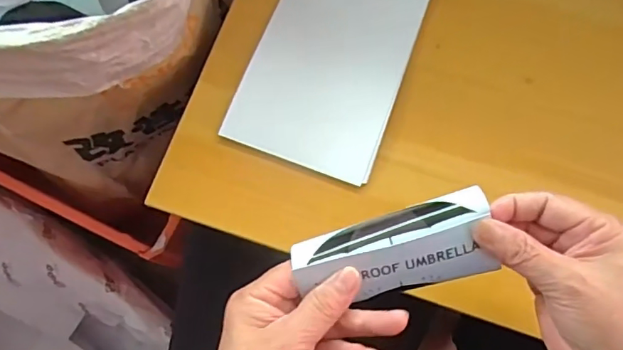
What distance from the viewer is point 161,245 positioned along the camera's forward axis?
0.637 m

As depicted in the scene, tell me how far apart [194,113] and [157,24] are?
7.4 cm

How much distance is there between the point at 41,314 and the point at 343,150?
2.149 ft

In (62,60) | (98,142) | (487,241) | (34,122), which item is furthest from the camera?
(98,142)

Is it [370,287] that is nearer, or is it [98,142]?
[370,287]

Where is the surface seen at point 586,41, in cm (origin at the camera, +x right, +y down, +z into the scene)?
(22.7, -11.0, 41.4)

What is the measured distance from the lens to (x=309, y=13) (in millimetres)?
408

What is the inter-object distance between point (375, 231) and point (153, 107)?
0.940 feet

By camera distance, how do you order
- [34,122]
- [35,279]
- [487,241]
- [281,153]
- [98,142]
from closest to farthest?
1. [487,241]
2. [281,153]
3. [34,122]
4. [98,142]
5. [35,279]

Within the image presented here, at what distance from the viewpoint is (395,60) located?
409 mm

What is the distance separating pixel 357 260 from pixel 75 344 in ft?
2.313

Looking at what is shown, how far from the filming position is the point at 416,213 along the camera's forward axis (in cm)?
30.2

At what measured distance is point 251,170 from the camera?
39.6cm

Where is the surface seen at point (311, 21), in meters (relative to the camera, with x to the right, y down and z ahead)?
(0.000, -0.125, 0.407)

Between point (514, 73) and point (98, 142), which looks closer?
point (514, 73)

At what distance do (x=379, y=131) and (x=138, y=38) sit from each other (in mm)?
194

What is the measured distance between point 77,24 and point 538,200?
308 millimetres

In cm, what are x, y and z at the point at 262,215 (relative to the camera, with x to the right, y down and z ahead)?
(-3.8, 3.1, 38.7)

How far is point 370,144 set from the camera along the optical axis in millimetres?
393

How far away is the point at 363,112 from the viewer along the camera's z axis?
0.397 m

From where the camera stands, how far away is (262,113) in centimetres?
40.2

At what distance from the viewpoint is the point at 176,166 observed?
39.2 centimetres

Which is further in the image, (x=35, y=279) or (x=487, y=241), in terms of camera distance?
(x=35, y=279)
